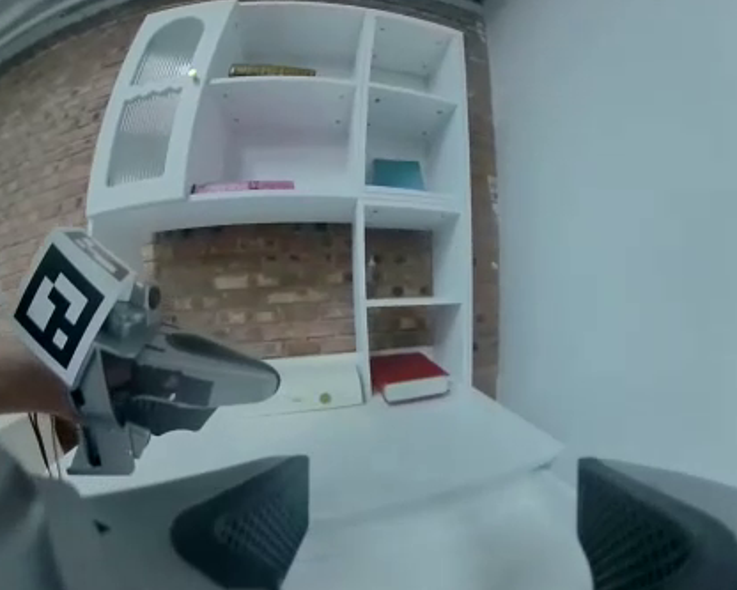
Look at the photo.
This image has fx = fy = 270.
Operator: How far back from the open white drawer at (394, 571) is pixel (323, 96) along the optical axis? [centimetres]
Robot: approx. 42.0 centimeters
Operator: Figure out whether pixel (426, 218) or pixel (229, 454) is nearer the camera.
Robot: pixel (229, 454)
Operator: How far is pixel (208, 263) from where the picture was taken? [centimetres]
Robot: approx. 89.9 centimeters
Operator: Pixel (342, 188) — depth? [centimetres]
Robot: approx. 65.1 centimeters
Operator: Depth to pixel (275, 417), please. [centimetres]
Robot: approx. 59.6 centimeters
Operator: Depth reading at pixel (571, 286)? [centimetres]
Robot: approx. 63.8 centimeters
